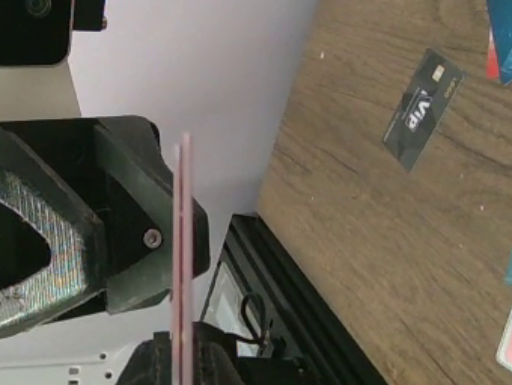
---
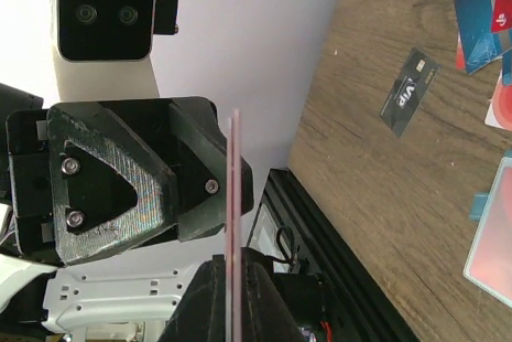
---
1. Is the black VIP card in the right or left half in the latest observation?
right
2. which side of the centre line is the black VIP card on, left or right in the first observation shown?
right
